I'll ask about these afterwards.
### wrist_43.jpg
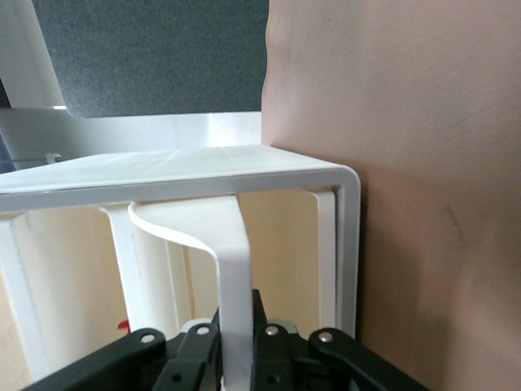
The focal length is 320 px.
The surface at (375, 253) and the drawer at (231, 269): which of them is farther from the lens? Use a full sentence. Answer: From the camera's viewpoint, the farther of the surface at (375, 253) and the drawer at (231, 269) is the surface at (375, 253).
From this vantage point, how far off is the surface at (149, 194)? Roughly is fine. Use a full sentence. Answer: Judging by eye, the surface at (149, 194) is 7 inches from the camera.
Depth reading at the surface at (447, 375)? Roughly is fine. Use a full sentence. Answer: The surface at (447, 375) has a depth from the camera of 6 inches.
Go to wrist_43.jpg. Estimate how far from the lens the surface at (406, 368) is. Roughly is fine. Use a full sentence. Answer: The surface at (406, 368) has a depth from the camera of 7 inches.
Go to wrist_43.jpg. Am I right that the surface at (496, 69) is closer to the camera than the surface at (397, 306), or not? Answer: Yes
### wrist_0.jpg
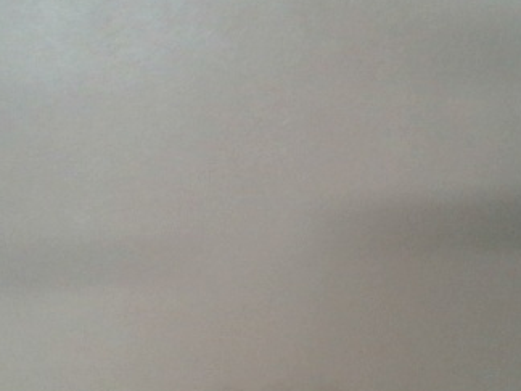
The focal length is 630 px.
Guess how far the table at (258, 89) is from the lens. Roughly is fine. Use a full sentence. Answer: The table at (258, 89) is at a depth of 14 inches.
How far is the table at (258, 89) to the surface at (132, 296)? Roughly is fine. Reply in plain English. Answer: Straight-line distance, the table at (258, 89) to the surface at (132, 296): 6 inches.
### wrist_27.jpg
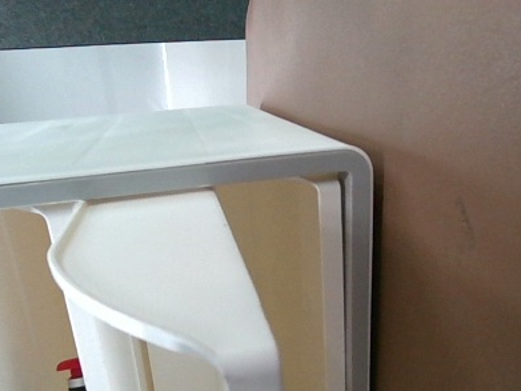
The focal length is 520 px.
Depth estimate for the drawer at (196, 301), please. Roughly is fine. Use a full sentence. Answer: Looking through the camera, the drawer at (196, 301) is about 6 inches away.
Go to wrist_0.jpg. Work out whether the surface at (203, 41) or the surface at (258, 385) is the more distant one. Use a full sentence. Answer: Of the surface at (203, 41) and the surface at (258, 385), the one with the larger depth is the surface at (258, 385).
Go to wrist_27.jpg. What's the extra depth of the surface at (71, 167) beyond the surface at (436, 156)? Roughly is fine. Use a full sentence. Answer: The additional distance from the camera to the surface at (71, 167), beyond the surface at (436, 156), is 2 inches.
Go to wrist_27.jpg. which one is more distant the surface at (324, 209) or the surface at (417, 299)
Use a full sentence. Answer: Comparing the surface at (324, 209) with the surface at (417, 299), the object at greater depth is the surface at (324, 209).
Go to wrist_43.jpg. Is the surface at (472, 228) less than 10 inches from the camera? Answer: Yes
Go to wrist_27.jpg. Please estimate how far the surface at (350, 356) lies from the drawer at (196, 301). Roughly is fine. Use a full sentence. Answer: A straight line from the surface at (350, 356) to the drawer at (196, 301) would be 7 inches long.
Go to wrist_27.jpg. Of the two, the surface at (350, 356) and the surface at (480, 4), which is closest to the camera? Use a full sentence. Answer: Comparing the surface at (350, 356) and the surface at (480, 4), the smaller distance from the camera belongs to the surface at (480, 4).
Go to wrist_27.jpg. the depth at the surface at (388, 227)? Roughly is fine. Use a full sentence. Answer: Looking through the camera, the surface at (388, 227) is about 10 inches away.
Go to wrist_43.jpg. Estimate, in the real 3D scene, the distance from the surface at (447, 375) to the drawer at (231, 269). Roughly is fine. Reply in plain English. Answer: Straight-line distance, the surface at (447, 375) to the drawer at (231, 269): 4 inches.
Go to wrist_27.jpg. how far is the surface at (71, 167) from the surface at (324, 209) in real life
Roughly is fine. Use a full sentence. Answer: distance from the surface at (324, 209) to the surface at (71, 167) is roughly 5 inches
